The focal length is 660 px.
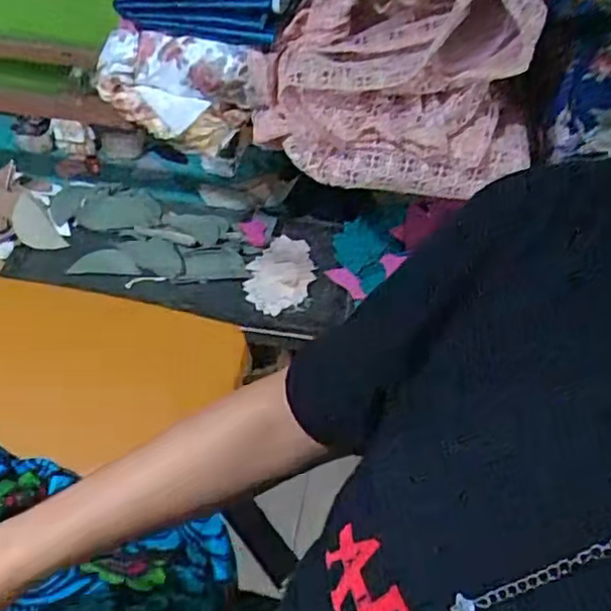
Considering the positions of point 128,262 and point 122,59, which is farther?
point 128,262

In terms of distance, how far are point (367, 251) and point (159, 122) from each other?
0.382 meters

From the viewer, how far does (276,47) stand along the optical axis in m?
0.751

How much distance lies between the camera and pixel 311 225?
107.8 centimetres

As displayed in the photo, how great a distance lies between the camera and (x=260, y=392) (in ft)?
1.447

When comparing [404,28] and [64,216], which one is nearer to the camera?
[404,28]

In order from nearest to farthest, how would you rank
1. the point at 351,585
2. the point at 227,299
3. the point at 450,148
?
the point at 351,585 → the point at 450,148 → the point at 227,299

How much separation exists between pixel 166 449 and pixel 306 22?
1.713ft

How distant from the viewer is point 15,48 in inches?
38.42

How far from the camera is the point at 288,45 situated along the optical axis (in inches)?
29.21

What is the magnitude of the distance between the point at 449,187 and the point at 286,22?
262mm

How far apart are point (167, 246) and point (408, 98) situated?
0.433 m

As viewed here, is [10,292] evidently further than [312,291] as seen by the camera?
No

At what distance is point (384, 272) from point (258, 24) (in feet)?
1.341

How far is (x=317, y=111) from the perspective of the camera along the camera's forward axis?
0.736m

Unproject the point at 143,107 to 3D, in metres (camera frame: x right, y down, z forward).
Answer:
(-0.197, -0.242, 0.793)

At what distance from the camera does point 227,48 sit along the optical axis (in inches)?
29.69

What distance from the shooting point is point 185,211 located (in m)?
1.048

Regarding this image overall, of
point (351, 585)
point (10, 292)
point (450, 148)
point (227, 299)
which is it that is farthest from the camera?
point (227, 299)

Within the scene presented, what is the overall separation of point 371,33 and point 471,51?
0.390 feet

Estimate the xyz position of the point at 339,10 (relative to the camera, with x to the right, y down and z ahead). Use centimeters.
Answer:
(3.8, -33.3, 73.7)

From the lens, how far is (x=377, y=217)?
3.513 ft

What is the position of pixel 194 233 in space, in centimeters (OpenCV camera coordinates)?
(-17.2, -11.1, 100.7)
